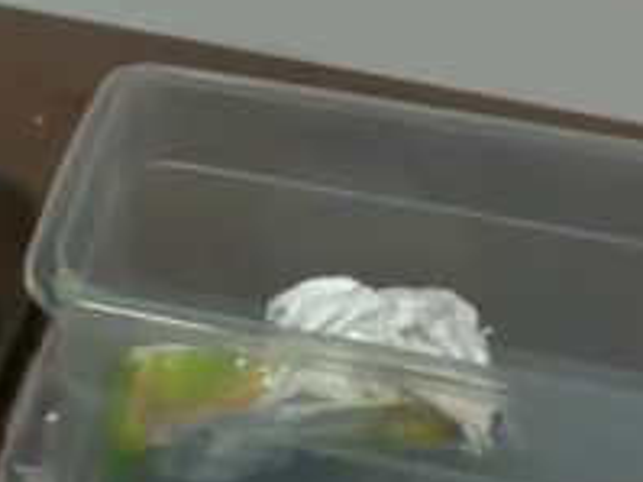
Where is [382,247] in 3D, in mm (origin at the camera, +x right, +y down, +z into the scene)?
(19, 2, 365)

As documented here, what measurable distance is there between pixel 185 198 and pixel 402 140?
0.240 ft

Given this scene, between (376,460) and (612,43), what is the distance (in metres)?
0.39

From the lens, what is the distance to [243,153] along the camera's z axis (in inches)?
13.50

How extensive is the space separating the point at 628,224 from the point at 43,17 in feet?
1.23

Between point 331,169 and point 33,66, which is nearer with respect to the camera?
point 331,169

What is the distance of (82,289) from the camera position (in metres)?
0.24

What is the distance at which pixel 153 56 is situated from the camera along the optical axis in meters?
0.58

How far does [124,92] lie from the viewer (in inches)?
12.41

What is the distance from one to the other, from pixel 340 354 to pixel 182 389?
0.05 m

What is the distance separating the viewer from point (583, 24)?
60.6 cm

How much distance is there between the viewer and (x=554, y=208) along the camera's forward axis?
0.36 metres

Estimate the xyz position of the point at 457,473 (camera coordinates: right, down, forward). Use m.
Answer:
(0.033, 0.060, 0.285)

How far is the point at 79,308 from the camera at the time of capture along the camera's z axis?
240mm

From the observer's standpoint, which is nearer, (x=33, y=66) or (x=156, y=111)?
(x=156, y=111)

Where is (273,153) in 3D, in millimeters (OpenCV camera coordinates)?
(-17, -29, 344)

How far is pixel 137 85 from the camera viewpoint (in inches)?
12.57

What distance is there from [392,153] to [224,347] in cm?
11.2

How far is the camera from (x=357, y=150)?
346 millimetres

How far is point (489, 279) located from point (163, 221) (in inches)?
4.44
